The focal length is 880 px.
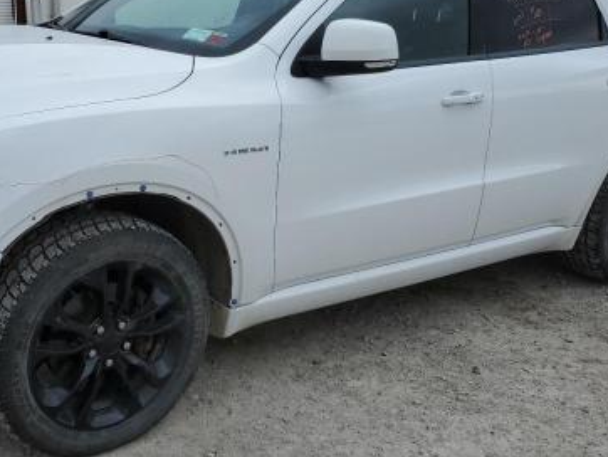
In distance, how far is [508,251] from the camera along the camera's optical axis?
4280 millimetres

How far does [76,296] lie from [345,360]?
138 cm

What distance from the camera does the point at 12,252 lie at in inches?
108

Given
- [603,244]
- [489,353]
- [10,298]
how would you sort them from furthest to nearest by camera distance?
[603,244] → [489,353] → [10,298]

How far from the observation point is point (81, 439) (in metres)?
2.93

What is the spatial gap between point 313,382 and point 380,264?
56 cm

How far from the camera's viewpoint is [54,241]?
2.74 metres

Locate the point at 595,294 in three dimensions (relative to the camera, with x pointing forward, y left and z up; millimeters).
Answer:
(4872, -1558, -353)

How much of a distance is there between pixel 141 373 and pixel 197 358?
0.70ft

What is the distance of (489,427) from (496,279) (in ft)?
5.72

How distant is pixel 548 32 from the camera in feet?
14.0

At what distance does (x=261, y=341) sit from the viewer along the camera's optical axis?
398cm

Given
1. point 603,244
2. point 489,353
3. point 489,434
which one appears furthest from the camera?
point 603,244

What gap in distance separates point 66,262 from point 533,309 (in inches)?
106

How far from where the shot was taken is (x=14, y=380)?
8.96ft

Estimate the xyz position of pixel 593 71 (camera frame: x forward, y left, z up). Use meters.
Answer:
(4.37, -1.40, 0.77)

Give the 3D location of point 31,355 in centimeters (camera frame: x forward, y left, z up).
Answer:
(277, 87, -41)

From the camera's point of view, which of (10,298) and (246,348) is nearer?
(10,298)

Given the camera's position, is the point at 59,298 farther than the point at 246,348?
No

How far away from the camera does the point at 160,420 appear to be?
3.15m

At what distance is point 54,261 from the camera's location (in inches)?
107

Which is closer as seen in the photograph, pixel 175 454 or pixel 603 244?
pixel 175 454

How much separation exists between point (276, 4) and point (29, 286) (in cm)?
146
